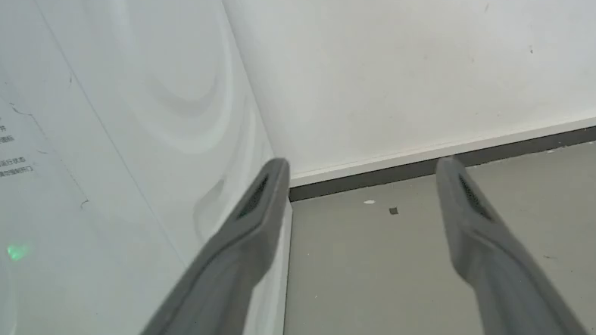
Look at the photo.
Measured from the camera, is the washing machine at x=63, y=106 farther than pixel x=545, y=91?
no

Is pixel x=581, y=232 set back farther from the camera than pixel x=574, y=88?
no

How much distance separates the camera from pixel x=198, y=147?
43.6cm

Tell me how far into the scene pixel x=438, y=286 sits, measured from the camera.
60.8cm

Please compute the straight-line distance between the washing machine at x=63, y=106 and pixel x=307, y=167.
62.8cm

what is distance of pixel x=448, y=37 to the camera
67.8cm

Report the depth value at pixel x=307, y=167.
85.1cm

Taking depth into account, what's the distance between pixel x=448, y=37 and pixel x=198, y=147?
52.2cm

